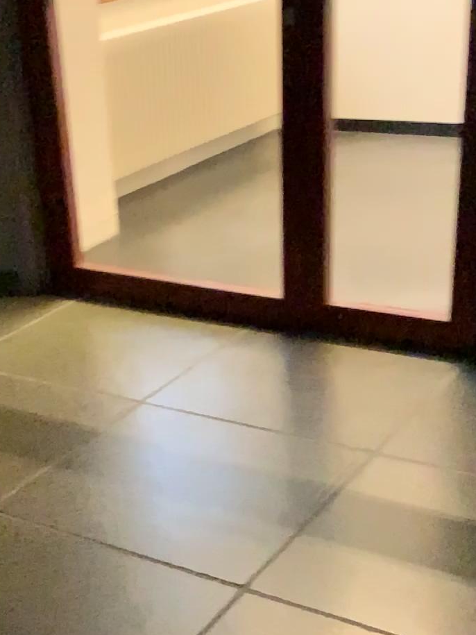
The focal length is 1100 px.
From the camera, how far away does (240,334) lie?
366 centimetres

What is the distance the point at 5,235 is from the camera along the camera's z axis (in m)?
4.12

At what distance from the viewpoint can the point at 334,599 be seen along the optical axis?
223cm

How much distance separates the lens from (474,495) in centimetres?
260

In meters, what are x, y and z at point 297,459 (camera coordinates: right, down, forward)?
(0.15, 0.36, 2.81)

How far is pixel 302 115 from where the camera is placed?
3.42 metres

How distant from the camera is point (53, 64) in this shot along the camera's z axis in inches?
153

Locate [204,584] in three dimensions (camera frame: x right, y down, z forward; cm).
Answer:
(-7, 57, 230)

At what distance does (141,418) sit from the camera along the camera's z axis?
10.1 feet

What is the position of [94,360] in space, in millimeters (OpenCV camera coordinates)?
(-455, 136, 3494)

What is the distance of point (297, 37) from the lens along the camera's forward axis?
332 cm

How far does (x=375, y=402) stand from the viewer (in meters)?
3.10
